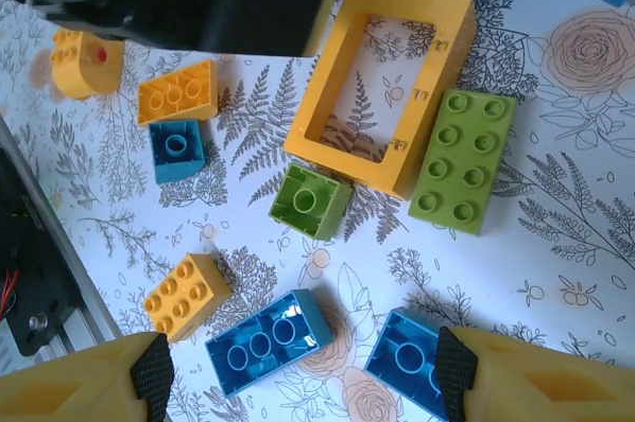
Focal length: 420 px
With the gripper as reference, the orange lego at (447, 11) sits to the right.
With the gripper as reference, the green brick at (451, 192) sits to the right.
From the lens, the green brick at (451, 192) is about 187 mm away.
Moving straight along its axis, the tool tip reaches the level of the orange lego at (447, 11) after 136 mm.
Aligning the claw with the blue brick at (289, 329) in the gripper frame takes 5 mm left and 86 mm down.
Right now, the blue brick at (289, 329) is 130 mm from the gripper tips.
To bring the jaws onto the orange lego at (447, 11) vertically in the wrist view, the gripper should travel 67 mm up.
